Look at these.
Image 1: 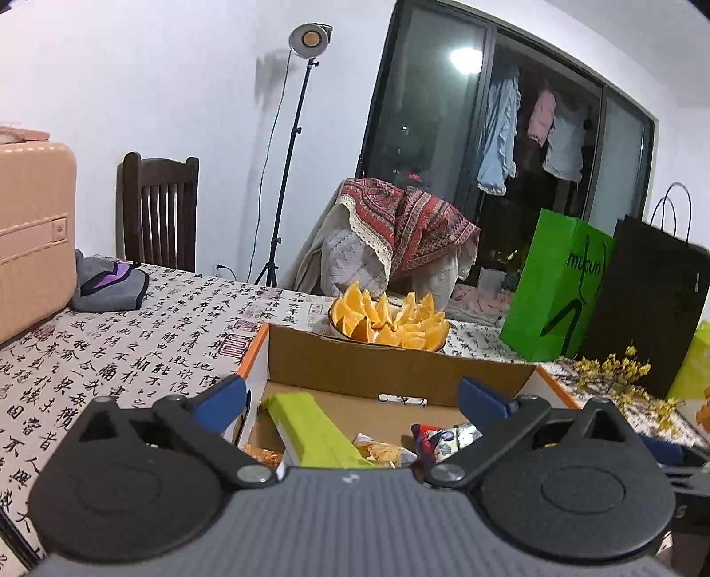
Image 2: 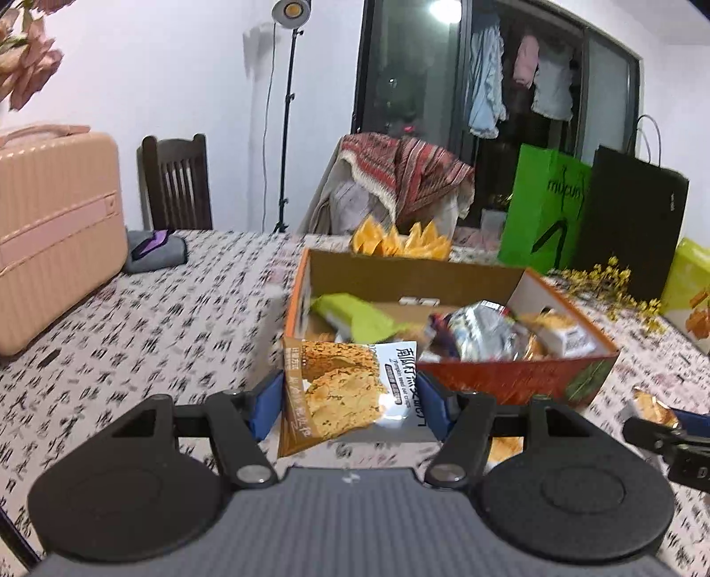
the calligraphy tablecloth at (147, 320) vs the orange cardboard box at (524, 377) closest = orange cardboard box
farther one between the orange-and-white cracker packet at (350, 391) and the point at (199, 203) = point at (199, 203)
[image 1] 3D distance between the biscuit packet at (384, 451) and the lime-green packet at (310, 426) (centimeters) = 6.1
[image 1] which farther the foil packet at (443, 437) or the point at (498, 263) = point at (498, 263)
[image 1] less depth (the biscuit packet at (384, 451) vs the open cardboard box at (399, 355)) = biscuit packet
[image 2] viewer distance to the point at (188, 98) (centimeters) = 88.5
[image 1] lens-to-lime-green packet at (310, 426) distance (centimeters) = 23.1
